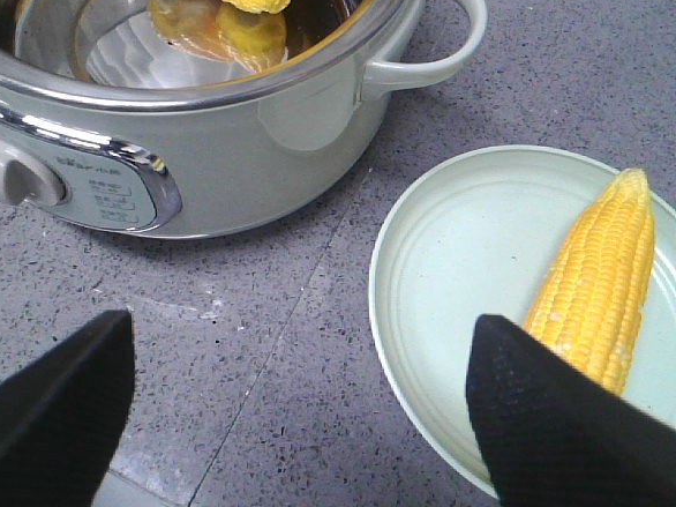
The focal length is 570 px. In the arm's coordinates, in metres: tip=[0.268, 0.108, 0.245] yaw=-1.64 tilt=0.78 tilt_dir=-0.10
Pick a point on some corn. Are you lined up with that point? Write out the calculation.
Corn: at (585, 315)
Where the gripper would land if lowered straight down: (287, 418)
Gap right in the image ≈ 0.140 m
Gap up in the image ≈ 0.046 m
Image right, in the arm's axes = (cos(yaw), sin(yaw)) = (cos(-1.64), sin(-1.64)) = (-0.069, -0.998)
Image up, in the arm's axes = (-sin(yaw), cos(yaw)) = (0.998, -0.069)
Move = gap right * image right + gap up * image up = 0.140 * (-0.069, -0.998) + 0.046 * (0.998, -0.069) = (0.036, -0.143) m
Goal = tip + move = (0.268, 0.108) + (0.036, -0.143) = (0.304, -0.035) m
Distance to move = sqrt(0.036^2 + (-0.143)^2) = 0.147 m
Lined up (within 0.02 m)? 0.147 >= 0.02, so no
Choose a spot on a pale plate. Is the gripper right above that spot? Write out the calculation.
Pale plate: at (470, 240)
Where the gripper would land if lowered straight down: (287, 418)
Gap right in the image ≈ 0.104 m
Gap up in the image ≈ 0.099 m
Image right, in the arm's axes = (cos(yaw), sin(yaw)) = (cos(-1.64), sin(-1.64)) = (-0.069, -0.998)
Image up, in the arm's axes = (-sin(yaw), cos(yaw)) = (0.998, -0.069)
Move = gap right * image right + gap up * image up = 0.104 * (-0.069, -0.998) + 0.099 * (0.998, -0.069) = (0.092, -0.111) m
Goal = tip + move = (0.268, 0.108) + (0.092, -0.111) = (0.360, -0.003) m
Distance to move = sqrt(0.092^2 + (-0.111)^2) = 0.144 m
Lined up (within 0.02 m)? 0.144 >= 0.02, so no
